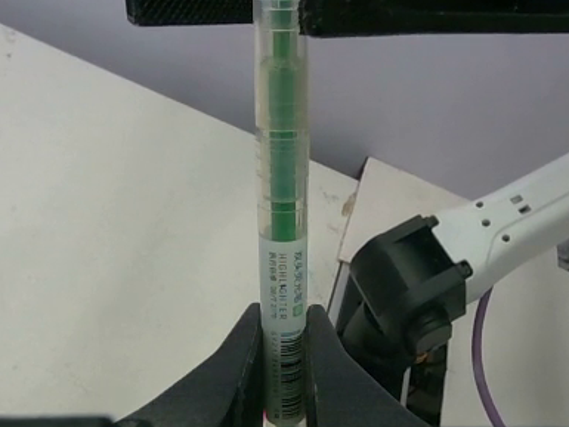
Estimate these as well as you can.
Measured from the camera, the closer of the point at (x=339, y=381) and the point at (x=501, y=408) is the point at (x=339, y=381).
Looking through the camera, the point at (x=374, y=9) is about 9.5 cm away.
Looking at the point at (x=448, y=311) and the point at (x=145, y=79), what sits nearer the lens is the point at (x=448, y=311).
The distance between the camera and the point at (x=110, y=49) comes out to 73.5 cm.
